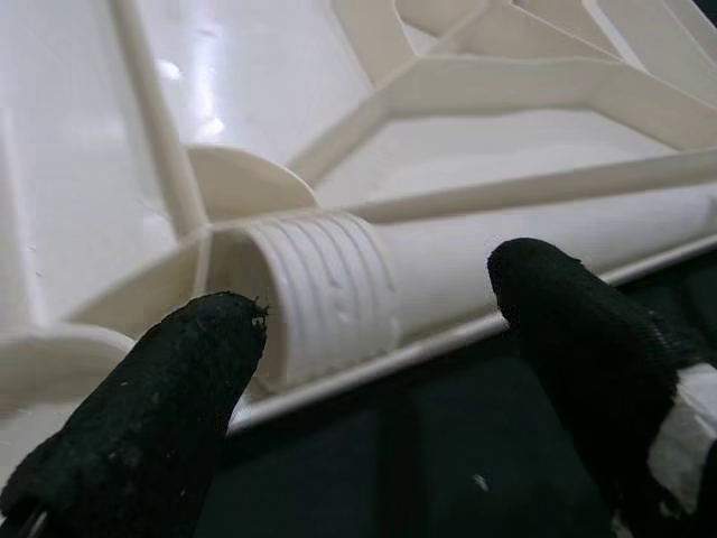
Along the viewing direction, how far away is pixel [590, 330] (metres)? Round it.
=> About 0.07 metres
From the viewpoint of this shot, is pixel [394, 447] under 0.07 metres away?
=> No
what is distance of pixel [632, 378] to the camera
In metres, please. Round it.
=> About 0.06 metres
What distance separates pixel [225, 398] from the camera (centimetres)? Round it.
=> About 8 centimetres
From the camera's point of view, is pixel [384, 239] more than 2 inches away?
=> Yes
